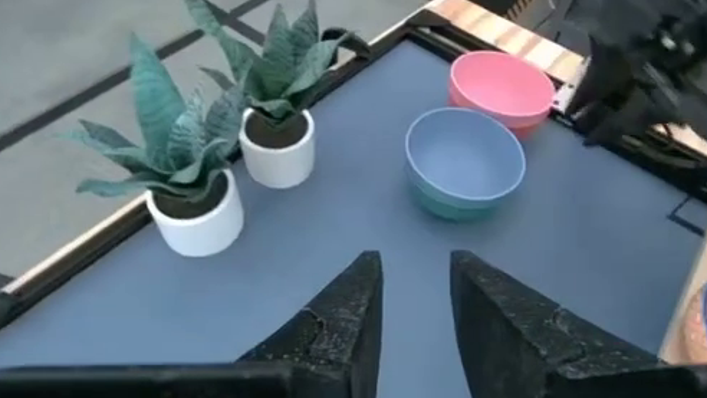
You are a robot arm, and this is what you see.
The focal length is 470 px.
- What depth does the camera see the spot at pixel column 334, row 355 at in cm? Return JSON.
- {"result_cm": 6.1}
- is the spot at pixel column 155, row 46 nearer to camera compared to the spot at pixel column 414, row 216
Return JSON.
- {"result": false}
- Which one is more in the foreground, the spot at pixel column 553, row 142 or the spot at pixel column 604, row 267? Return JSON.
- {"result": "spot at pixel column 604, row 267"}
